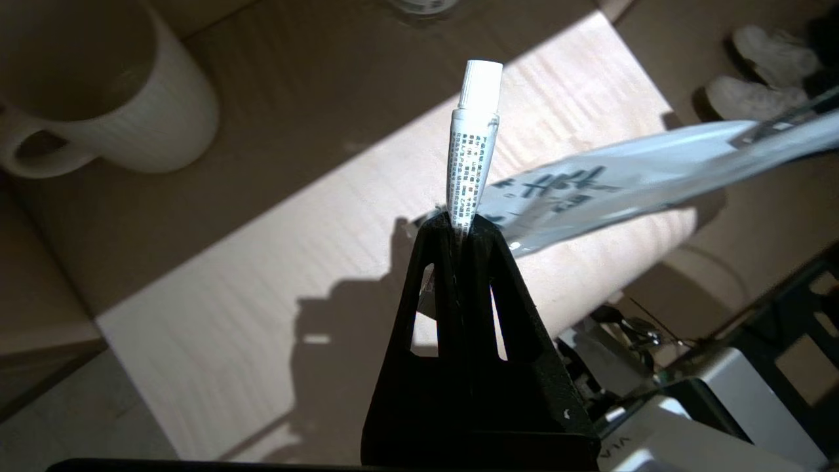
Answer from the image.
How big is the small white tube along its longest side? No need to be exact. approx. 2 inches
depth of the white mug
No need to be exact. approx. 11 inches
